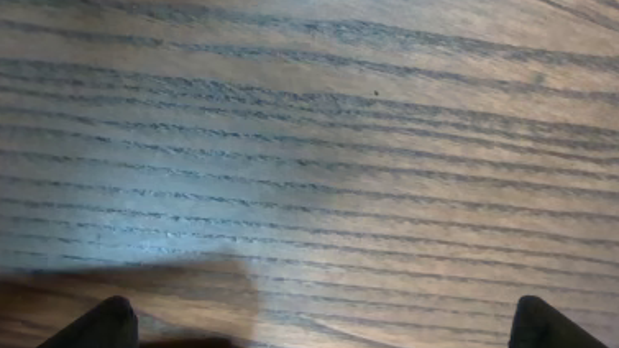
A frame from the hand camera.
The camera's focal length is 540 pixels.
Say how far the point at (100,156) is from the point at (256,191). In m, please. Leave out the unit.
0.04

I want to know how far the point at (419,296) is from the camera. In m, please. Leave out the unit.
0.19

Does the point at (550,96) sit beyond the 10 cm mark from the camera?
yep

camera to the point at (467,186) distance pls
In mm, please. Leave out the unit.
170

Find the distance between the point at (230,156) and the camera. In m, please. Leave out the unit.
0.15

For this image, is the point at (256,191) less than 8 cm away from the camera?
nope

